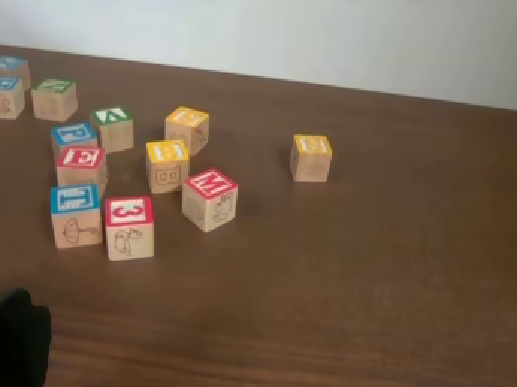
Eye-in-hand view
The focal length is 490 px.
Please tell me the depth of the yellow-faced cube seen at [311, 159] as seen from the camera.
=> Roughly 42.2 cm from the viewpoint.
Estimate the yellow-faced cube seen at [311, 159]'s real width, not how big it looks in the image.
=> I'd estimate 3.5 cm.
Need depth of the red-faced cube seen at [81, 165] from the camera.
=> Roughly 36.4 cm from the viewpoint.
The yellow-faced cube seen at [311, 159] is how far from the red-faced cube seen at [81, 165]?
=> My estimate is 18.6 cm.
